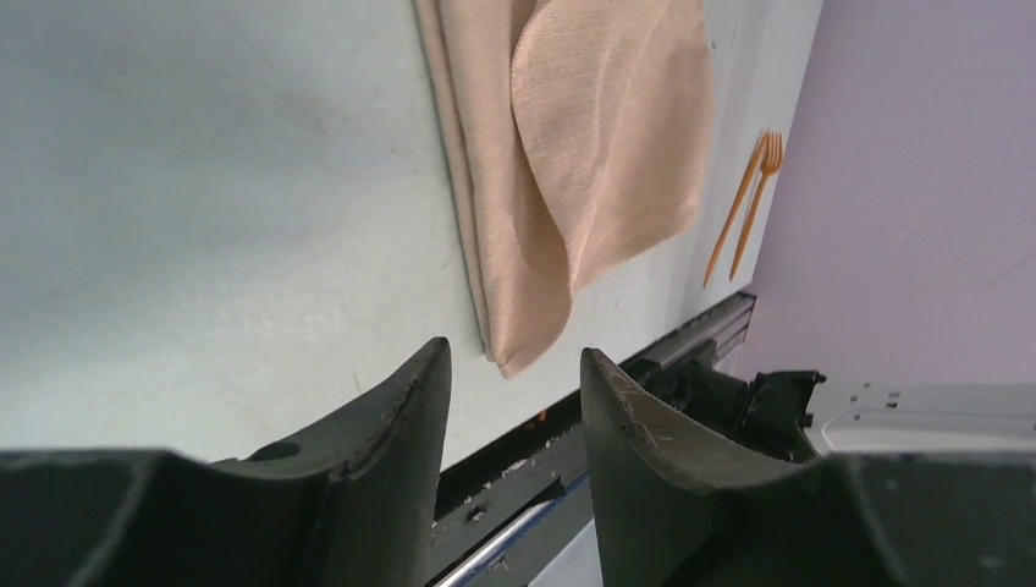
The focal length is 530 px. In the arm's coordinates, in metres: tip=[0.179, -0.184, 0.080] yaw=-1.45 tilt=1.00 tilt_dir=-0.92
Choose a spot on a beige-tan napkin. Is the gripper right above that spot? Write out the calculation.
Beige-tan napkin: pixel (573, 78)
Going straight down, the gripper lands at: (351, 293)
Gap right in the picture ~ 0.123 m
Gap up in the picture ~ 0.067 m
Picture right, in the arm's axes = (cos(yaw), sin(yaw)) = (cos(-1.45), sin(-1.45)) = (0.121, -0.993)
Picture up, in the arm's axes = (-sin(yaw), cos(yaw)) = (0.993, 0.121)
Move = gap right * picture right + gap up * picture up = 0.123 * (0.121, -0.993) + 0.067 * (0.993, 0.121) = (0.081, -0.114) m
New position = tip + move = (0.179, -0.184) + (0.081, -0.114) = (0.260, -0.298) m
Distance to move = sqrt(0.081**2 + (-0.114)**2) = 0.140 m
Lined up (within 0.02 m)? 0.140 >= 0.02, so no
